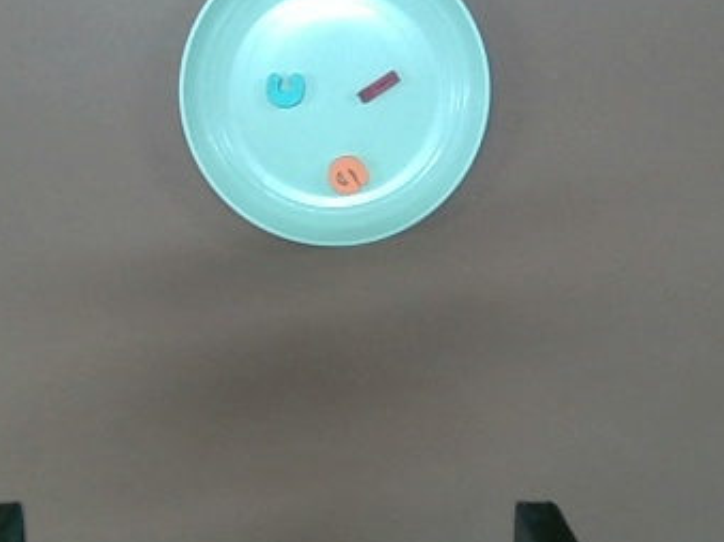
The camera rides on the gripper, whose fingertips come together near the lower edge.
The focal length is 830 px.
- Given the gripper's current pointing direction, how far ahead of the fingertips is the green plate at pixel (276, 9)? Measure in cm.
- 38.6 centimeters.
